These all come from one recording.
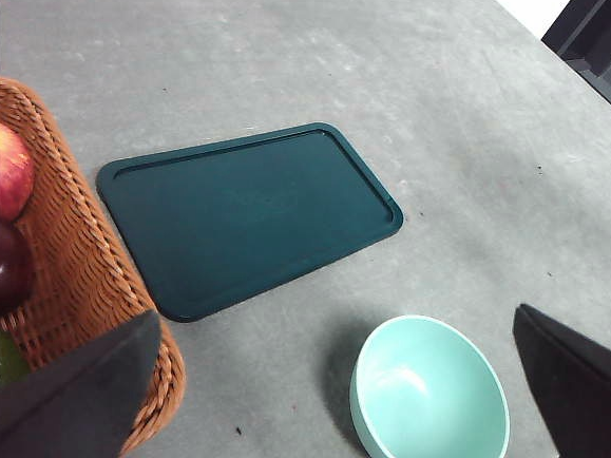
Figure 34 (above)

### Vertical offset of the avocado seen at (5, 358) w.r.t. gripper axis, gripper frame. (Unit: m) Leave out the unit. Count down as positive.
0.099

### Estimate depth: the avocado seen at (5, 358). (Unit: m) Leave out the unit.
0.262

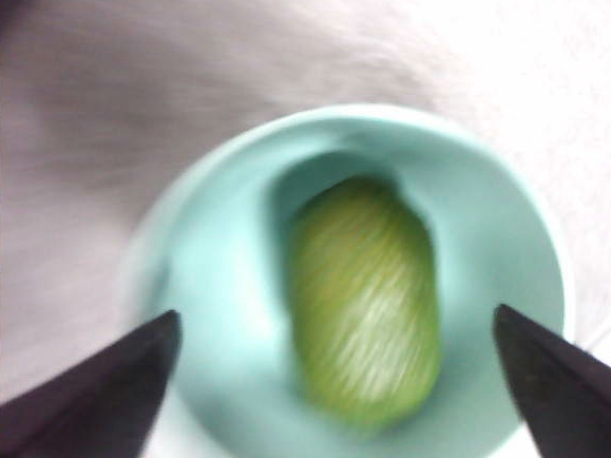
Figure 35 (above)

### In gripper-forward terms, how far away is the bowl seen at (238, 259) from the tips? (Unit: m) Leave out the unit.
0.047

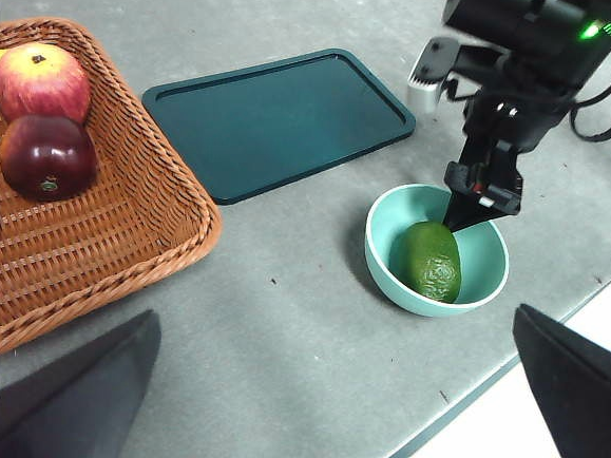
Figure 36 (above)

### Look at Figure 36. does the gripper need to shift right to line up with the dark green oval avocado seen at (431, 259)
Yes.

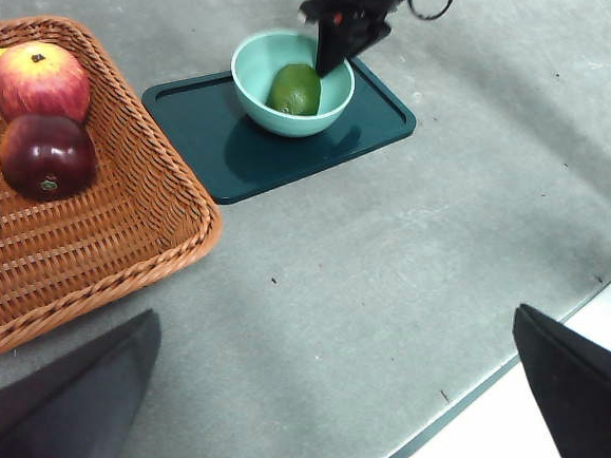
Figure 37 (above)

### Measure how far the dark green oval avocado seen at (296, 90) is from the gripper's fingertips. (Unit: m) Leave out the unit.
0.376

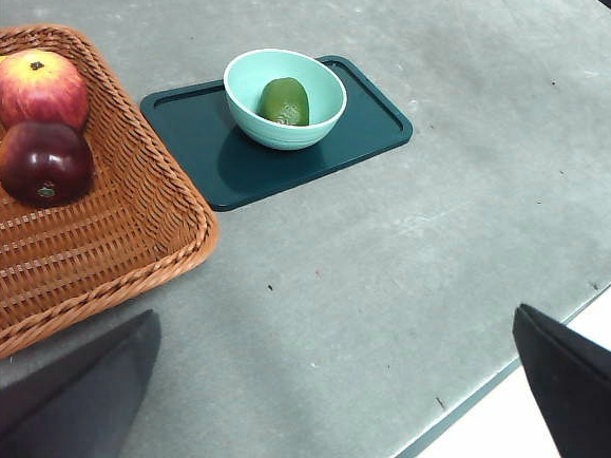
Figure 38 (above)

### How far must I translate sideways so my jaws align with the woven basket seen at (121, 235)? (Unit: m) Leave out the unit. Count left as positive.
0.173

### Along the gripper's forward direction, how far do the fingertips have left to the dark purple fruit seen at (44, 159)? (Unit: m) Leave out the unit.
0.231

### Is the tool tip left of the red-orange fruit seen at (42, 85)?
No.

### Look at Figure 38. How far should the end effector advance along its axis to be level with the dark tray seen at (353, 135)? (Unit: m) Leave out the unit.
0.422

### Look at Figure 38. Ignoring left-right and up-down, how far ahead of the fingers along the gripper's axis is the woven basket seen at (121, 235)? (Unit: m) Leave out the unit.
0.243

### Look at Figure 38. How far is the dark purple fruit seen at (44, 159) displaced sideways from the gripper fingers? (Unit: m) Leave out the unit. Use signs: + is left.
0.214

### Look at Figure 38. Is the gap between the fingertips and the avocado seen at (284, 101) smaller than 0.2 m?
No.

